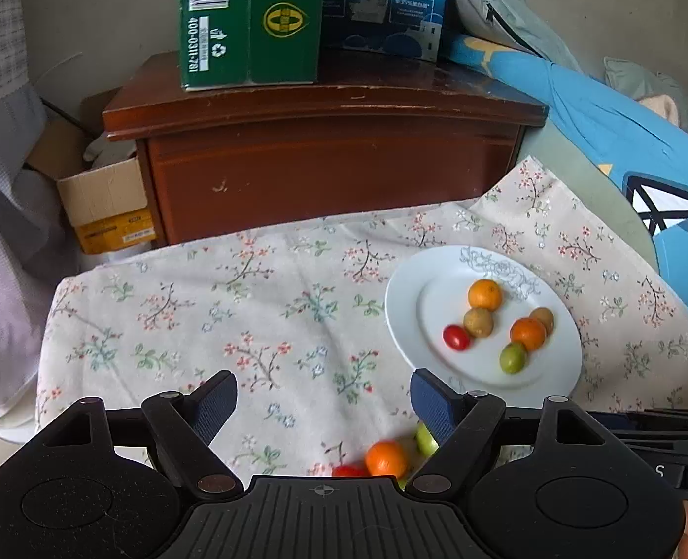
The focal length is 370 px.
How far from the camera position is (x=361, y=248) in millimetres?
382

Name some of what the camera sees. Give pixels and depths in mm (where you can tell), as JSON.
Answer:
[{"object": "brown wooden nightstand", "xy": [324, 169], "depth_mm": 365}, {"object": "red tomato", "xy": [349, 471]}, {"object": "green carton", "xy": [251, 21], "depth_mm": 231}, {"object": "white plate", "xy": [423, 307], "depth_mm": 337}, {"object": "cherry tomato", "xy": [457, 337], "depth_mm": 297}, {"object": "cardboard box", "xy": [103, 203], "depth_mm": 401}]

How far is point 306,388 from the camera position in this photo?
27.0 cm

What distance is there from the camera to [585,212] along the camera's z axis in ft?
1.173

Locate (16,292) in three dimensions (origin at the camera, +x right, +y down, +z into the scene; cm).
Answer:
(-41.8, 1.4, 33.2)

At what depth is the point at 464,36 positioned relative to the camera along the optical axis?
51.1 centimetres

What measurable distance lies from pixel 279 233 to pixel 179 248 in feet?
0.355

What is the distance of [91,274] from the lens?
317 millimetres

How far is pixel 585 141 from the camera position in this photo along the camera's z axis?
1.141 feet

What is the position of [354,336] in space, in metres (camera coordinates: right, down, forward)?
(0.009, 0.049, 0.313)

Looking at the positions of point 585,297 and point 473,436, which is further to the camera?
point 585,297

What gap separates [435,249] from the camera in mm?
388

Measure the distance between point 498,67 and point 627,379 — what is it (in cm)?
44.9

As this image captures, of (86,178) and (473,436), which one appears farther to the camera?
(86,178)

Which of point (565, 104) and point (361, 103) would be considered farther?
point (565, 104)

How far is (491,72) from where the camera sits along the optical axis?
1.513ft

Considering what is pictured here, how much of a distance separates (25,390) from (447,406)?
610 millimetres

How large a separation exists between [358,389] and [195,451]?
217 millimetres
